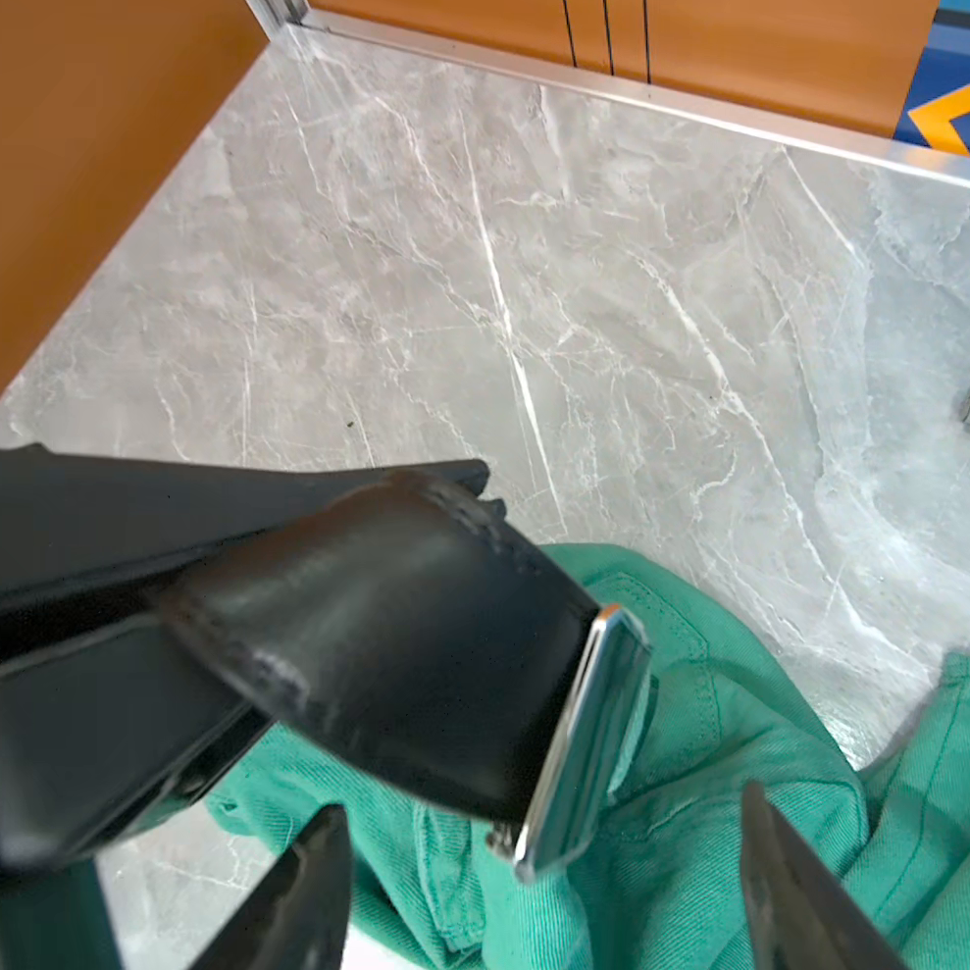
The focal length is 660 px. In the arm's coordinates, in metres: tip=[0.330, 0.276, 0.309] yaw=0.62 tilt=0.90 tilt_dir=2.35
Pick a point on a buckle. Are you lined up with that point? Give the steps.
Buckle: pixel (583, 734)
Going straight down, the gripper lands at: (551, 838)
Gap right in the picture ≈ 0.005 m
Gap up in the picture ≈ 0.014 m
Picture right, in the arm's axes = (cos(yaw), sin(yaw)) = (cos(0.62), sin(0.62)) = (0.814, 0.581)
Picture up, in the arm's axes = (-sin(yaw), cos(yaw)) = (-0.581, 0.814)
Move = gap right × picture right + gap up × picture up = 0.005 × (0.814, 0.581) + 0.014 × (-0.581, 0.814) = (-0.004, 0.014) m
Target = tip + move = (0.330, 0.276) + (-0.004, 0.014) = (0.326, 0.290) m
Distance to move = √((-0.004)² + 0.014²) = 0.015 m
Lined up (within 0.02 m)? 0.015 < 0.02, so yes
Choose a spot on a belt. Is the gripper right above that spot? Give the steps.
Belt: pixel (401, 640)
Going straight down, the gripper lands at: (551, 838)
Gap right in the picture ≈ -0.015 m
Gap up in the picture ≈ 0.023 m
Picture right, in the arm's axes = (cos(yaw), sin(yaw)) = (cos(0.62), sin(0.62)) = (0.814, 0.581)
Picture up, in the arm's axes = (-sin(yaw), cos(yaw)) = (-0.581, 0.814)
Move = gap right × picture right + gap up × picture up = -0.015 × (0.814, 0.581) + 0.023 × (-0.581, 0.814) = (-0.026, 0.010) m
Target = tip + move = (0.330, 0.276) + (-0.026, 0.010) = (0.304, 0.286) m
Distance to move = √((-0.026)² + 0.010²) = 0.028 m
Lined up (within 0.02 m)? 0.028 ≥ 0.02, so no
